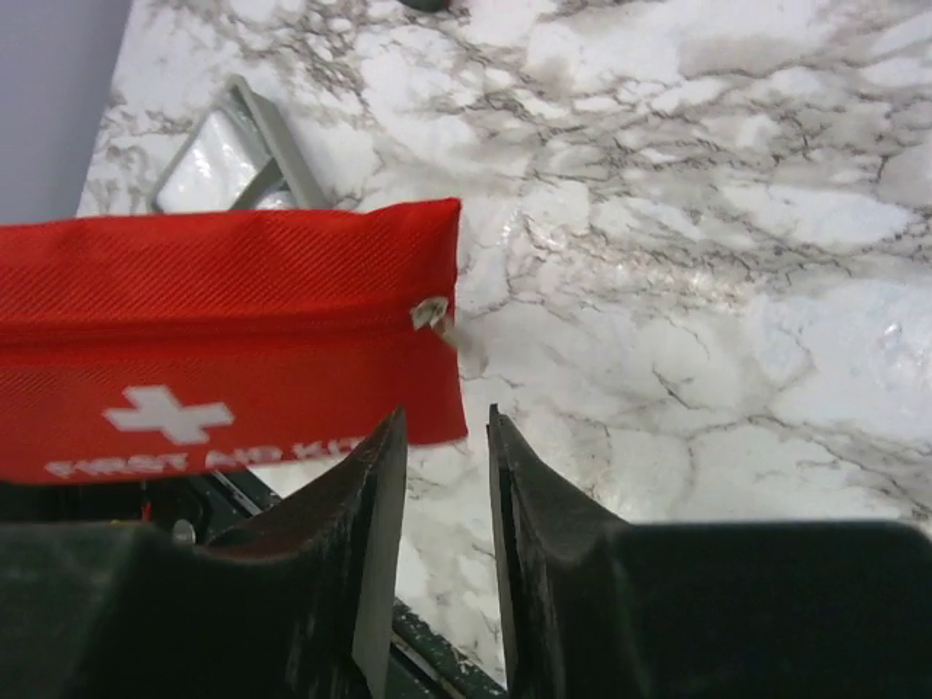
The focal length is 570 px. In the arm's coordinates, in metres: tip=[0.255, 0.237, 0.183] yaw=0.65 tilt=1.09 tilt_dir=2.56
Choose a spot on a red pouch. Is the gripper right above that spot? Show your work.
Red pouch: at (172, 345)
Going straight down, the gripper lands at: (633, 422)
Error right in the image ~ -0.064 m
Error up in the image ~ 0.023 m
Image right, in the arm's axes = (cos(yaw), sin(yaw)) = (cos(0.65), sin(0.65)) = (0.796, 0.605)
Image up, in the arm's axes = (-sin(yaw), cos(yaw)) = (-0.605, 0.796)
Move = error right * image right + error up * image up = -0.064 * (0.796, 0.605) + 0.023 * (-0.605, 0.796) = (-0.065, -0.020) m
Goal = tip + move = (0.255, 0.237) + (-0.065, -0.020) = (0.190, 0.217) m
Distance to move = sqrt((-0.065)**2 + (-0.020)**2) = 0.068 m
Lined up (within 0.02 m)? 0.068 >= 0.02, so no
